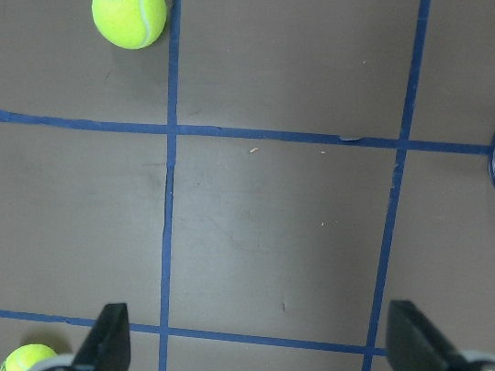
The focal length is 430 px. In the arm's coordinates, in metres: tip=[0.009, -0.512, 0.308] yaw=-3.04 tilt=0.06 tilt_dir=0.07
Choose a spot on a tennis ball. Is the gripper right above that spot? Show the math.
Tennis ball: at (129, 13)
Spot straight below the gripper: (262, 183)
Error right in the picture ≈ -0.113 m
Error up in the picture ≈ 0.159 m
Picture right, in the arm's axes = (cos(yaw), sin(yaw)) = (cos(-3.04), sin(-3.04)) = (-0.995, -0.101)
Picture up, in the arm's axes = (-sin(yaw), cos(yaw)) = (0.101, -0.995)
Move = error right × picture right + error up × picture up = -0.113 × (-0.995, -0.101) + 0.159 × (0.101, -0.995) = (0.128, -0.147) m
Goal = tip + move = (0.009, -0.512) + (0.128, -0.147) = (0.137, -0.659) m
Distance to move = √(0.128² + (-0.147)²) = 0.195 m
Lined up (within 0.02 m)? 0.195 ≥ 0.02, so no
